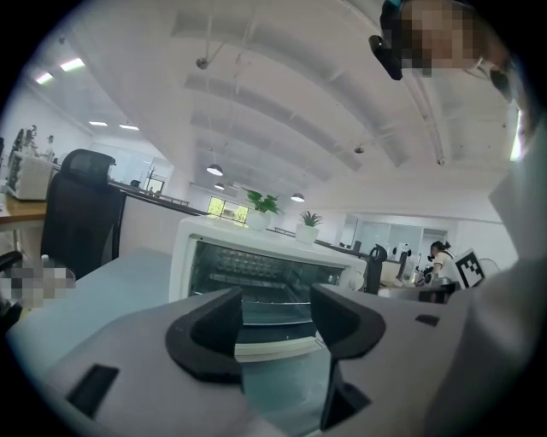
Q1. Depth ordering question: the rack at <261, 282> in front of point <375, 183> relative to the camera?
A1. Yes.

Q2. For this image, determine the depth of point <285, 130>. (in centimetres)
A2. 297.7 centimetres.

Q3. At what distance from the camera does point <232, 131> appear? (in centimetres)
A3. 318.4 centimetres.

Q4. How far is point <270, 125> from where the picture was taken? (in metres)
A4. 2.903 metres.

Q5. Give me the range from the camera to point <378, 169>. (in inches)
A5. 121.9 inches.

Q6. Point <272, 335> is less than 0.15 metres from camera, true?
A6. No.

